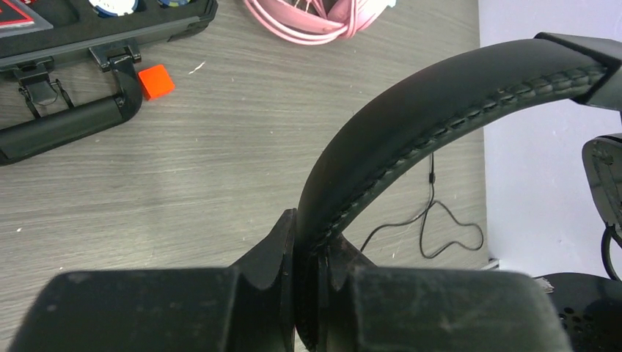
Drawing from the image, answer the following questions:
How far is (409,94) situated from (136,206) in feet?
1.01

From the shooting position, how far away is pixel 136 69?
0.31 metres

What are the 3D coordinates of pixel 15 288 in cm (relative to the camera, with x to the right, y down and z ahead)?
(-24.5, 9.2, 26.0)

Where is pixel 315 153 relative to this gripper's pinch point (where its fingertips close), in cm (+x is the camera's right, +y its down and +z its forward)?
(0.9, -5.2, 30.1)

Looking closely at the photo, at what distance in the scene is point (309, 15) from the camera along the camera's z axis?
38.1cm

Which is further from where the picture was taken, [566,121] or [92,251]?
[566,121]

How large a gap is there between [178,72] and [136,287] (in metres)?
0.35

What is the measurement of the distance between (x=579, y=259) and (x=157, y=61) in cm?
83.9

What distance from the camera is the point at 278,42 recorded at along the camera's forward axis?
0.41 metres

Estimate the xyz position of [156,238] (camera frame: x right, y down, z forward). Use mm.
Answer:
(-159, 62, 325)

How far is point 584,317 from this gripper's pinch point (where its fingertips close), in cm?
14.4

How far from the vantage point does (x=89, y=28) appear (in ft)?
0.82

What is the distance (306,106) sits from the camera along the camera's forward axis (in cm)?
44.1

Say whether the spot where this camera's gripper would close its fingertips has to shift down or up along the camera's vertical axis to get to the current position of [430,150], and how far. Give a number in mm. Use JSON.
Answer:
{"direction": "up", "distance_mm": 24}

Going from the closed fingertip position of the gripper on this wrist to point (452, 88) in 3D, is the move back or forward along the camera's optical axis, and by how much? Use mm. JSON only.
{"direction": "back", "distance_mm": 72}

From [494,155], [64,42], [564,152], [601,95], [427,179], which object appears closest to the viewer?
[601,95]

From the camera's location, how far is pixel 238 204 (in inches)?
14.94

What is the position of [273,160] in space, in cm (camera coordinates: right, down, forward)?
(-4.8, -2.3, 40.9)

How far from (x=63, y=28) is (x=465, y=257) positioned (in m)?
0.76

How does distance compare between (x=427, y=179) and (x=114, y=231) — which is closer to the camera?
(x=114, y=231)

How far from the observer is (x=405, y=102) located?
82mm

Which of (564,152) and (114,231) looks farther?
(564,152)

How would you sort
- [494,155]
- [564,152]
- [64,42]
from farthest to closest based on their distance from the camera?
[494,155], [564,152], [64,42]

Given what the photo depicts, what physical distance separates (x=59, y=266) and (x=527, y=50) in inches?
14.08

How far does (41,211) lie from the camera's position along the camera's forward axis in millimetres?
270

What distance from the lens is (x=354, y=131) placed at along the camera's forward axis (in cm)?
9.0

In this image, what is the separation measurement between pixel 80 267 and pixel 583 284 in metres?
0.37
